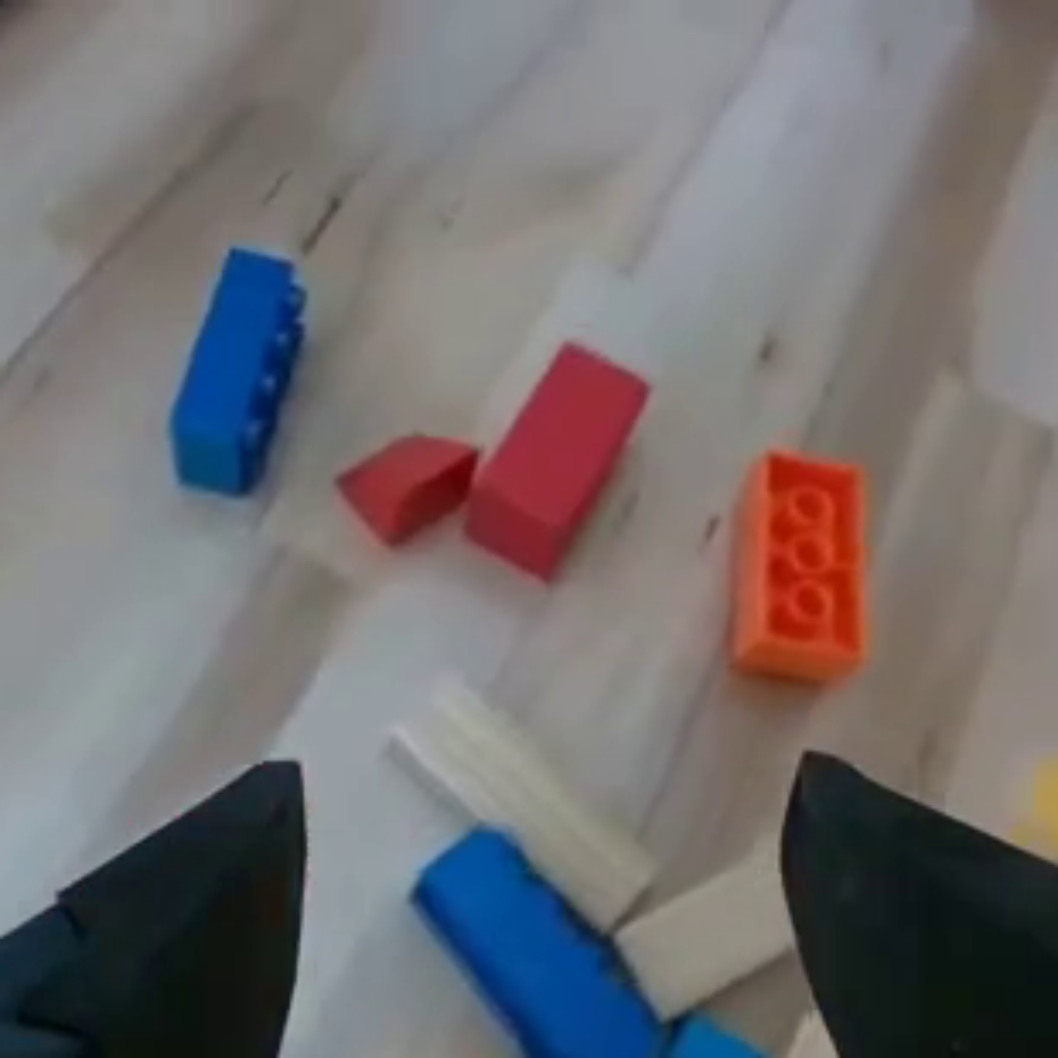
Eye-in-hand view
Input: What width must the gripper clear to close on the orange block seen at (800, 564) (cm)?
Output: Around 3.7 cm, I'd say.
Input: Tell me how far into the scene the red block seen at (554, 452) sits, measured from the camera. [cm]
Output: Estimated at 31.4 cm.
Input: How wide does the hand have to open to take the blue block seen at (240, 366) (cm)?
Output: Maybe 2.7 cm.
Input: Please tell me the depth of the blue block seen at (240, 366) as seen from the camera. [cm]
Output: 30.8 cm.
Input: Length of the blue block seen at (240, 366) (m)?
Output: I'd say 0.071 m.
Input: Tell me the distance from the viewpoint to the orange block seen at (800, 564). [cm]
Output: 33.0 cm from the camera.
